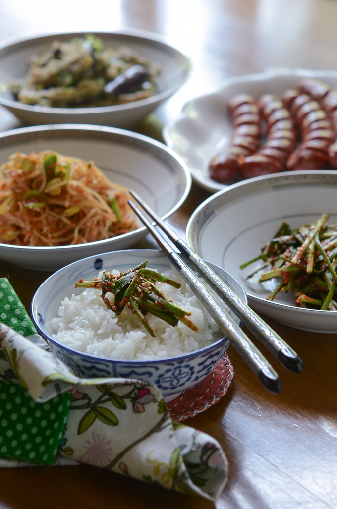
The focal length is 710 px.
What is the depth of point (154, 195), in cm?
63.9
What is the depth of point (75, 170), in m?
0.61
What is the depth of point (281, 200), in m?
0.60
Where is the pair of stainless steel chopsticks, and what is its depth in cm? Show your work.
Location: (220, 311)
Edge pixels: (130, 191), (280, 389)
Apparent size = sqrt((280 - 130)^2 + (389 - 191)^2) = 248 px
Real size ≈ 14.0 cm
Distance = focal length * real size / apparent size = 710 * 14.0 / 248 = 40.1 cm
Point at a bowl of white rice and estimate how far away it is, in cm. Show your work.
Location: (125, 332)
Edge pixels: (31, 303), (225, 349)
Apparent size = sqrt((225 - 31)^2 + (349 - 303)^2) = 199 px
Real size ≈ 11.7 cm
Distance = focal length * real size / apparent size = 710 * 11.7 / 199 = 41.7 cm
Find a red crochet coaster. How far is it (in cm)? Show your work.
Location: (203, 392)
Edge pixels: (172, 418), (232, 367)
Apparent size = sqrt((232 - 172)^2 + (418 - 367)^2) = 79 px
Real size ≈ 4.8 cm
Distance = focal length * real size / apparent size = 710 * 4.8 / 79 = 43.1 cm
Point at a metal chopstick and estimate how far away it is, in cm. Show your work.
Location: (219, 314)
Edge pixels: (129, 200), (280, 391)
Apparent size = sqrt((280 - 129)^2 + (391 - 200)^2) = 243 px
Real size ≈ 13.5 cm
Distance = focal length * real size / apparent size = 710 * 13.5 / 243 = 39.4 cm
